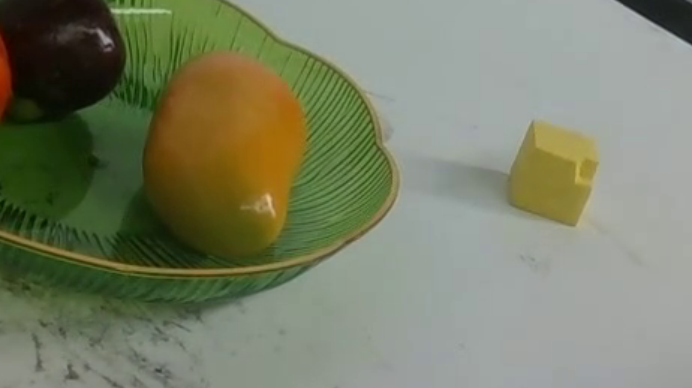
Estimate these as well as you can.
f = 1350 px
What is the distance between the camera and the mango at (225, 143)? 50.9 centimetres
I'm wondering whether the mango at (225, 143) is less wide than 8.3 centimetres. yes
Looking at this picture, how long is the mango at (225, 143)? 8.2 centimetres
